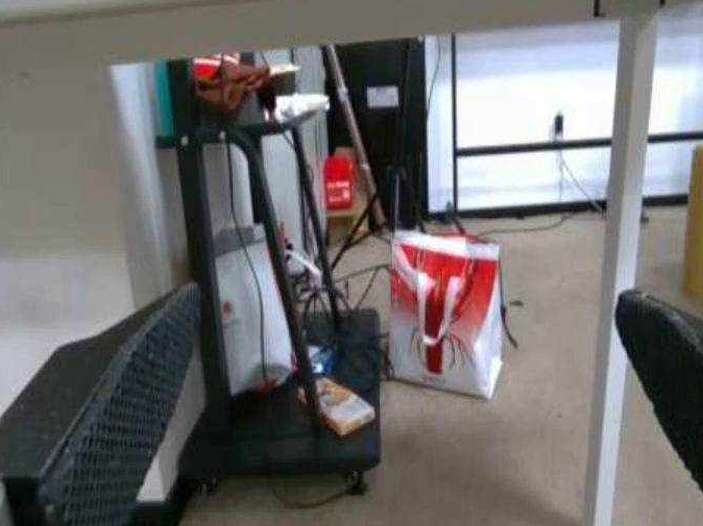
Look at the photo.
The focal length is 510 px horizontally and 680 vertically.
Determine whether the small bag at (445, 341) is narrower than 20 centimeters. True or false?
false
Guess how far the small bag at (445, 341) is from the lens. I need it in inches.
about 52.5 inches
